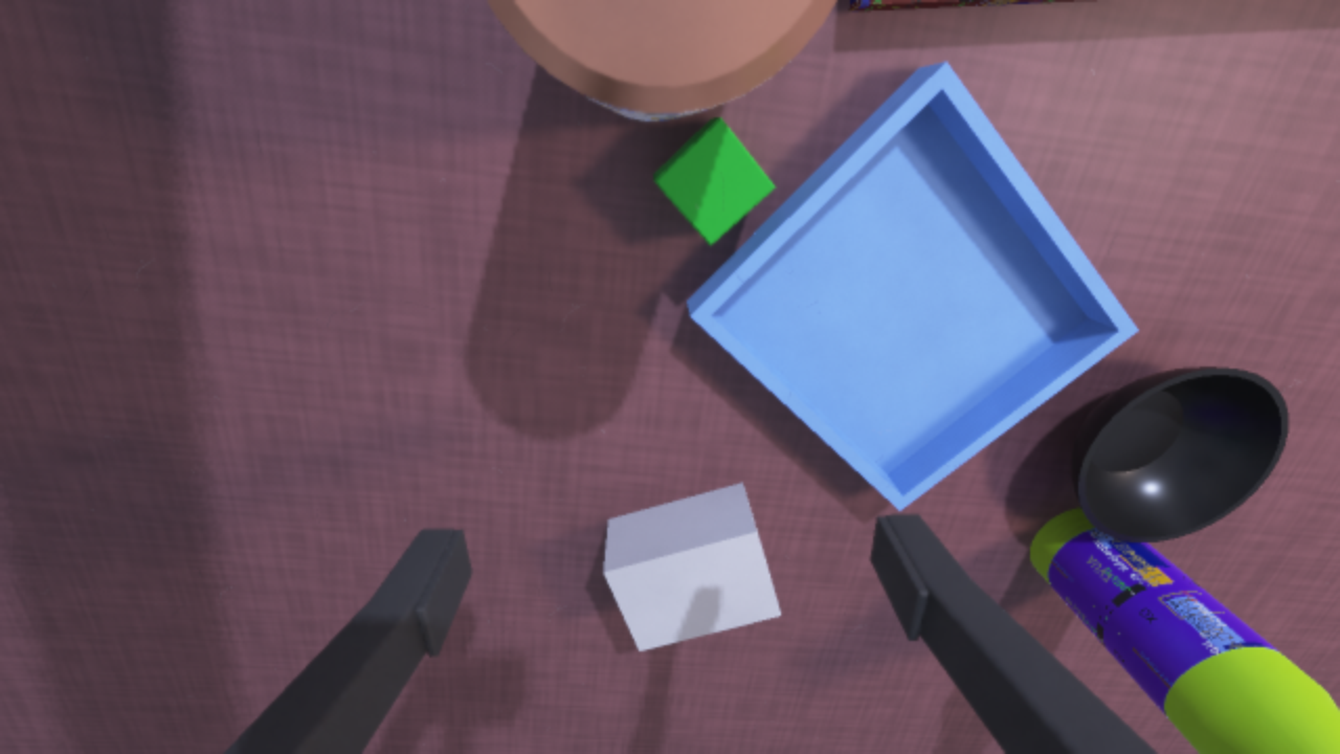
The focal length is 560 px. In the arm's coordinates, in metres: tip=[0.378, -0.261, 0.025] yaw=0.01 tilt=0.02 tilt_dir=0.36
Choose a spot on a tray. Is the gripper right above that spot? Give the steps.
Tray: pixel (913, 294)
Spot straight below the gripper: (659, 350)
Gap right in the image ≈ 0.106 m
Gap up in the image ≈ 0.022 m
Image right, in the arm's axes = (cos(yaw), sin(yaw)) = (cos(0.01), sin(0.01)) = (1.000, 0.010)
Image up, in the arm's axes = (-sin(yaw), cos(yaw)) = (-0.010, 1.000)
Move = gap right × image right + gap up × image up = 0.106 × (1.000, 0.010) + 0.022 × (-0.010, 1.000) = (0.106, 0.023) m
New position = tip + move = (0.378, -0.261) + (0.106, 0.023) = (0.484, -0.238) m
Distance to move = √(0.106² + 0.023²) = 0.108 m
Lined up (within 0.02 m)? 0.108 ≥ 0.02, so no
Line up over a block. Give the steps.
Block: pixel (689, 568)
Spot straight below the gripper: (659, 350)
Gap right in the image ≈ 0.010 m
Gap up in the image ≈ -0.088 m
Image right, in the arm's axes = (cos(yaw), sin(yaw)) = (cos(0.01), sin(0.01)) = (1.000, 0.010)
Image up, in the arm's axes = (-sin(yaw), cos(yaw)) = (-0.010, 1.000)
Move = gap right × image right + gap up × image up = 0.010 × (1.000, 0.010) + (-0.088) × (-0.010, 1.000) = (0.011, -0.088) m
New position = tip + move = (0.378, -0.261) + (0.011, -0.088) = (0.389, -0.349) m
Distance to move = √(0.011² + (-0.088)²) = 0.089 m
Lined up before moving (within 0.02 m)? 0.089 ≥ 0.02, so no
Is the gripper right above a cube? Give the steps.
Cube: pixel (712, 181)
Spot straight below the gripper: (659, 350)
Gap right in the image ≈ 0.020 m
Gap up in the image ≈ 0.072 m
Image right, in the arm's axes = (cos(yaw), sin(yaw)) = (cos(0.01), sin(0.01)) = (1.000, 0.010)
Image up, in the arm's axes = (-sin(yaw), cos(yaw)) = (-0.010, 1.000)
Move = gap right × image right + gap up × image up = 0.020 × (1.000, 0.010) + 0.072 × (-0.010, 1.000) = (0.019, 0.072) m
New position = tip + move = (0.378, -0.261) + (0.019, 0.072) = (0.397, -0.189) m
Distance to move = √(0.019² + 0.072²) = 0.074 m
Lined up (within 0.02 m)? 0.074 ≥ 0.02, so no
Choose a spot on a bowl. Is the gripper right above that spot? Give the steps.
Bowl: pixel (1177, 451)
Spot straight below the gripper: (659, 350)
Gap right in the image ≈ 0.244 m
Gap up in the image ≈ -0.058 m
Image right, in the arm's axes = (cos(yaw), sin(yaw)) = (cos(0.01), sin(0.01)) = (1.000, 0.010)
Image up, in the arm's axes = (-sin(yaw), cos(yaw)) = (-0.010, 1.000)
Move = gap right × image right + gap up × image up = 0.244 × (1.000, 0.010) + (-0.058) × (-0.010, 1.000) = (0.245, -0.056) m
New position = tip + move = (0.378, -0.261) + (0.245, -0.056) = (0.623, -0.317) m
Distance to move = √(0.245² + (-0.056)²) = 0.251 m
Lined up (within 0.02 m)? 0.251 ≥ 0.02, so no
